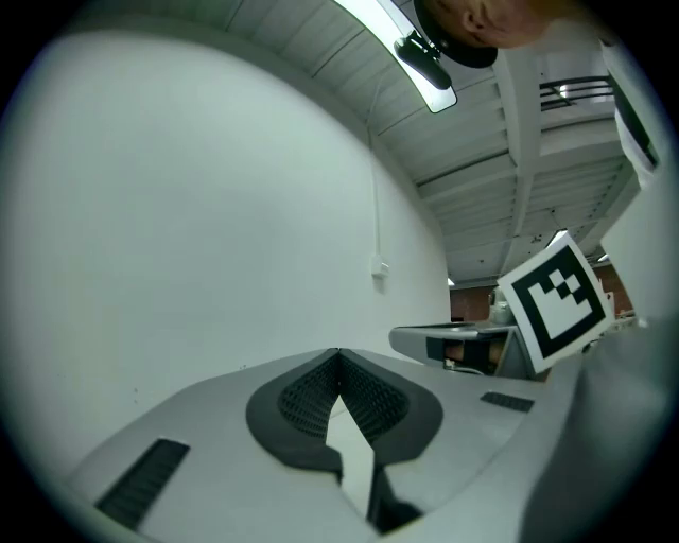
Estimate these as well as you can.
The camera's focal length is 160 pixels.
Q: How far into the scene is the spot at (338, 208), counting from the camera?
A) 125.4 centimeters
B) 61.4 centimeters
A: B
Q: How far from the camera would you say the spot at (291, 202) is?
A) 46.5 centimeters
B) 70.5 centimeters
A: A
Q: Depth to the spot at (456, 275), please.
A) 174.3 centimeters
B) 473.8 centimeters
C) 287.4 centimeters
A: B
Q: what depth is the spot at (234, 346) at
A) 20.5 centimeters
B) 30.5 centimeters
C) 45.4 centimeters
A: B
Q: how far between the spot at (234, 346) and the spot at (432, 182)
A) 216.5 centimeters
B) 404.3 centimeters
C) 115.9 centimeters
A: A
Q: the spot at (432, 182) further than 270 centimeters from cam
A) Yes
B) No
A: B
